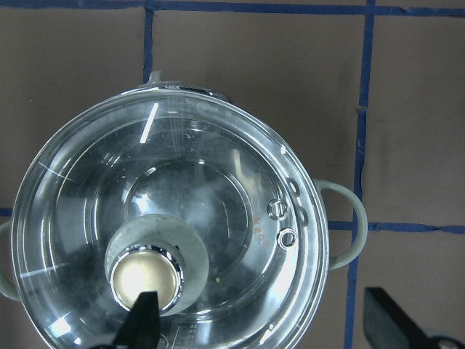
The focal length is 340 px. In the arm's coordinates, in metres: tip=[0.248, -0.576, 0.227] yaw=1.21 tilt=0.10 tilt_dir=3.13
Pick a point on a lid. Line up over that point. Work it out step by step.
Lid: pixel (165, 192)
Spot straight below the gripper: (252, 230)
Error right in the picture ≈ -0.084 m
Error up in the picture ≈ 0.039 m
Picture right, in the arm's axes = (cos(yaw), sin(yaw)) = (cos(1.21), sin(1.21)) = (0.353, 0.936)
Picture up, in the arm's axes = (-sin(yaw), cos(yaw)) = (-0.936, 0.353)
Move = error right × picture right + error up × picture up = -0.084 × (0.353, 0.936) + 0.039 × (-0.936, 0.353) = (-0.066, -0.065) m
New position = tip + move = (0.248, -0.576) + (-0.066, -0.065) = (0.182, -0.641) m
Length of the move = √((-0.066)² + (-0.065)²) = 0.093 m
Lined up already (within 0.02 m)? 0.093 ≥ 0.02, so no
